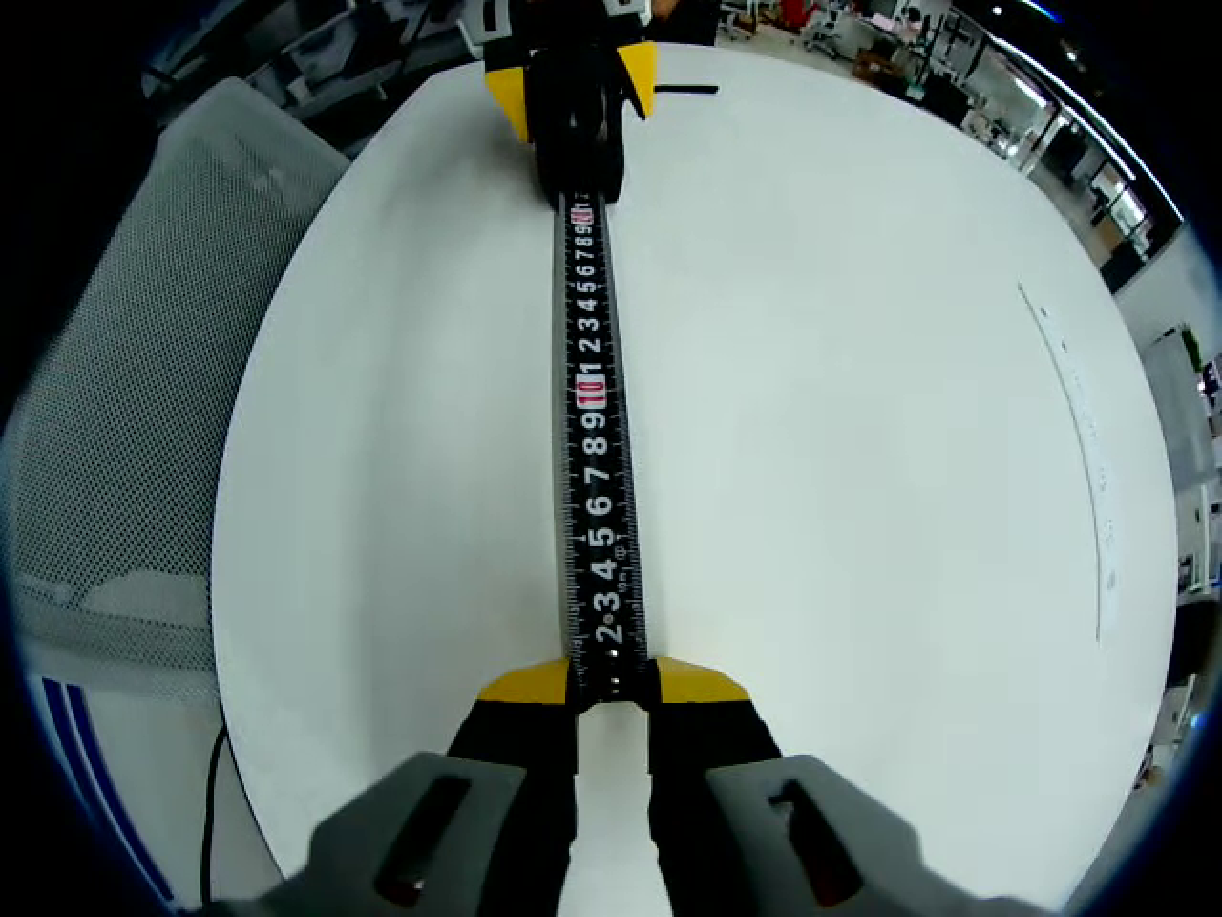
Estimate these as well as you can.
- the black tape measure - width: 2.3 cm.
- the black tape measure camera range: 11.9 cm.
